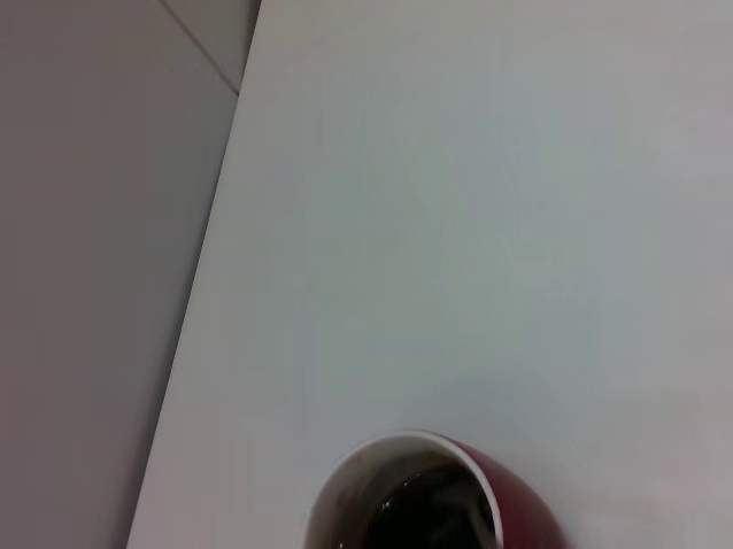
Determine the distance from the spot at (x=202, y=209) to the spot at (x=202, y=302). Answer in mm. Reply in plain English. Roughly 82 mm in a straight line.
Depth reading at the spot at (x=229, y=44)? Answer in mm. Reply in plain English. About 606 mm.
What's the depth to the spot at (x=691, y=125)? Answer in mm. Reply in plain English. Around 374 mm.
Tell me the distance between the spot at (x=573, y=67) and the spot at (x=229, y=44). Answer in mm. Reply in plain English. Somewhere around 308 mm.
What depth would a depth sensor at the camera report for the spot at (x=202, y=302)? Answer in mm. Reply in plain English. The depth is 494 mm.
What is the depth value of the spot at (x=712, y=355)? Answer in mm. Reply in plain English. It's roughly 314 mm from the lens.
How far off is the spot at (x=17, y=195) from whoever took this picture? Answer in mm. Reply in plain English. Somewhere near 383 mm.
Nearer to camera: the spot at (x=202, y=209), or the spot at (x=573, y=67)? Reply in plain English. The spot at (x=573, y=67) is nearer the lens.
